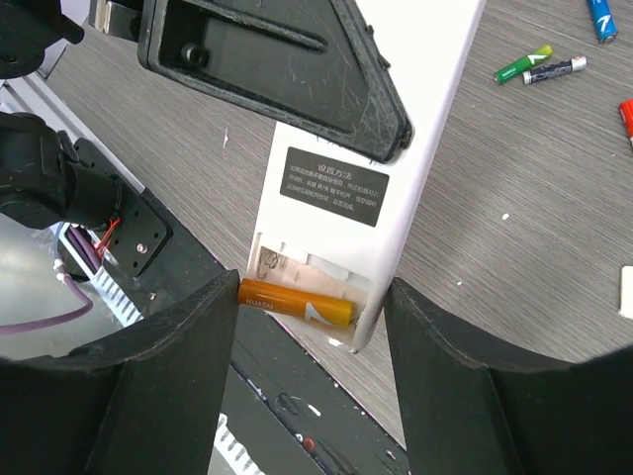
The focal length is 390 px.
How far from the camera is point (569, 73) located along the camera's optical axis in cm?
29.2

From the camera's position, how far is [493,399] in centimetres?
5.7

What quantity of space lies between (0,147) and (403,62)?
0.349 m

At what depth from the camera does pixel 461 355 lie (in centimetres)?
7.4

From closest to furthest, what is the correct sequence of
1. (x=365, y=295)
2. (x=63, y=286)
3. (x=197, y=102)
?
(x=365, y=295)
(x=197, y=102)
(x=63, y=286)

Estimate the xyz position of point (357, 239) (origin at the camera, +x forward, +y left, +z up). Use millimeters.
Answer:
(127, -13, -1)

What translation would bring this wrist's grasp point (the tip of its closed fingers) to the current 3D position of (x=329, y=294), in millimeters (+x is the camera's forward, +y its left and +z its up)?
(-11, -7, -2)

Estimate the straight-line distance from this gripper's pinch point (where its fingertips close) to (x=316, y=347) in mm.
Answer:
202

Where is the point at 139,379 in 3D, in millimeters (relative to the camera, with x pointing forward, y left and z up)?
(66, 31, -25)

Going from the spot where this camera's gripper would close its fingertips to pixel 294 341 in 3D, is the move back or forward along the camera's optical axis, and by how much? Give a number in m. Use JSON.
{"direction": "forward", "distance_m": 0.196}

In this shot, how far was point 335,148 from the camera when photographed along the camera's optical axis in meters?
0.123

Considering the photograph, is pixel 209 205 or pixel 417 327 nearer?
pixel 417 327

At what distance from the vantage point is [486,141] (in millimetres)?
309

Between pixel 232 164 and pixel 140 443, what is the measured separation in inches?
13.78

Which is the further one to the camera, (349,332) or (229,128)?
(229,128)

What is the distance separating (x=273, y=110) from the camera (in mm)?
117

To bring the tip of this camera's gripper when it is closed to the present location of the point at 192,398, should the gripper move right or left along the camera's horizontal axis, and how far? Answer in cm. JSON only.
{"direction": "left", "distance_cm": 2.8}

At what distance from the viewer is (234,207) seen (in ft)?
1.273

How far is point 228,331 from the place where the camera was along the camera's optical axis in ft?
0.434

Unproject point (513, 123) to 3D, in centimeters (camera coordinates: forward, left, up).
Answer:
(30.4, -15.5, 9.0)

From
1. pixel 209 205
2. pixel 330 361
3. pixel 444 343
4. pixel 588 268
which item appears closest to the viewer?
pixel 444 343

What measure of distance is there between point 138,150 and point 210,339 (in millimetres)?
405

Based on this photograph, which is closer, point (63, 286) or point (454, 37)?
point (454, 37)

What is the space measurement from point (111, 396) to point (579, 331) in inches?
11.93

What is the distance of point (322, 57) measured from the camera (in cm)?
11.0

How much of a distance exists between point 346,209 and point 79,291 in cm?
41.2
